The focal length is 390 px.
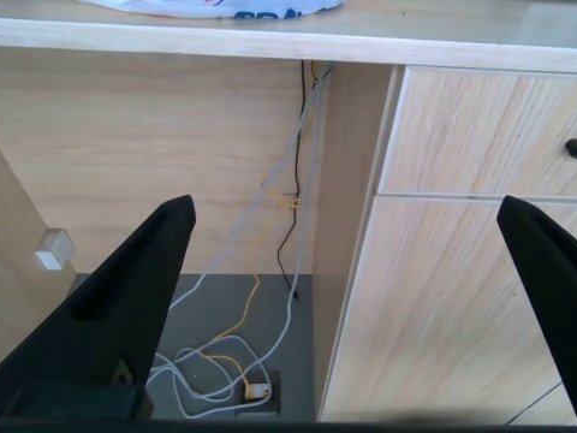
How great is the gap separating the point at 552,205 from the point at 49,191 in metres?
1.064

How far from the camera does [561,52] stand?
0.915 ft

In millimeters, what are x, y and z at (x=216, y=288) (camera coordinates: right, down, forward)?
(-209, 215, 1186)

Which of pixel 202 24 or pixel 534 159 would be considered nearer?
pixel 202 24

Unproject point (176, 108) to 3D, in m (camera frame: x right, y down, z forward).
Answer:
(-0.229, -0.219, 0.838)

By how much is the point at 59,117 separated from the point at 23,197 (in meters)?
0.266

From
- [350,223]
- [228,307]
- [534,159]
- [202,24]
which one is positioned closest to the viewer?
[202,24]

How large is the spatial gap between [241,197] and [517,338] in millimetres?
676

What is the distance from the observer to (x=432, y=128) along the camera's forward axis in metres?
0.330

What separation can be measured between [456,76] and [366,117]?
0.369 feet

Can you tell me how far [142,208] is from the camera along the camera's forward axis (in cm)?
105.1

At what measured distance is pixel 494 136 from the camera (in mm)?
339

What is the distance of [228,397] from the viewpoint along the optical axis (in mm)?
1003

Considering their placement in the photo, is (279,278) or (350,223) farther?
(279,278)

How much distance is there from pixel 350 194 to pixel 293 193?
1.665ft

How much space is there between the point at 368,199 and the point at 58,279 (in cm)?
106.2

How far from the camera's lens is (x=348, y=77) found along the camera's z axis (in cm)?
52.5

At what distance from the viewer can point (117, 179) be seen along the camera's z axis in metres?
0.983

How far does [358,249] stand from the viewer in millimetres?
426

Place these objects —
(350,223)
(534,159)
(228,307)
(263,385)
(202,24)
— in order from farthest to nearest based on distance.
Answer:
(228,307), (263,385), (350,223), (534,159), (202,24)

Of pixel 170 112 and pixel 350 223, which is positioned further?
pixel 170 112

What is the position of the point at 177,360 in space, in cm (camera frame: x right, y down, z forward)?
(-29.2, 38.2, 106.4)

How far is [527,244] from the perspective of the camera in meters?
0.108
